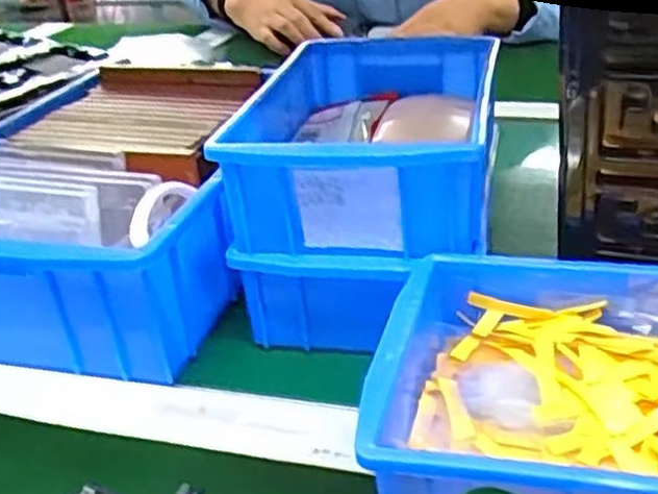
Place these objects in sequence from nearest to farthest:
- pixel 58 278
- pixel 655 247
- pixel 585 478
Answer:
pixel 585 478, pixel 655 247, pixel 58 278

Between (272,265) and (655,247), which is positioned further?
(272,265)

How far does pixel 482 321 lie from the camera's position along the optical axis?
0.366m

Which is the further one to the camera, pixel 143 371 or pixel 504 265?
pixel 143 371

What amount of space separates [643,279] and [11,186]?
353 mm

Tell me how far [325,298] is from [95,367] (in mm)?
128

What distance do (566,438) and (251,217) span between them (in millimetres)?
184

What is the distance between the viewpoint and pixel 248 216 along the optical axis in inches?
15.40

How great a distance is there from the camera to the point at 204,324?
1.463ft

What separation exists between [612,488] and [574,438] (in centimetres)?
4.3

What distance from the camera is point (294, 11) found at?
930 mm

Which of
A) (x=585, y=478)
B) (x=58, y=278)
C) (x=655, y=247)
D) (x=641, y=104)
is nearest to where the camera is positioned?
(x=585, y=478)

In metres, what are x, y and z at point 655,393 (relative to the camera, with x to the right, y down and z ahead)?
(0.129, 0.058, 0.304)

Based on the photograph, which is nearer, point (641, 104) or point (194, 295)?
point (641, 104)

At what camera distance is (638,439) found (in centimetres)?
29.0

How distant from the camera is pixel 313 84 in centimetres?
52.8

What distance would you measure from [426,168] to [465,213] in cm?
3.1

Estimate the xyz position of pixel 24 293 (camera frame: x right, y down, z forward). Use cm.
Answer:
(-15.4, 2.3, 40.6)

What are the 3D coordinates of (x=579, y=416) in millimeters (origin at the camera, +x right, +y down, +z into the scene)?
(96, 65, 297)

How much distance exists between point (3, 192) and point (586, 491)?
1.178 ft

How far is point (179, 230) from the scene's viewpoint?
39.7cm

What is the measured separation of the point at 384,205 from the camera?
1.219ft

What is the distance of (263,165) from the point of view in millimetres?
371
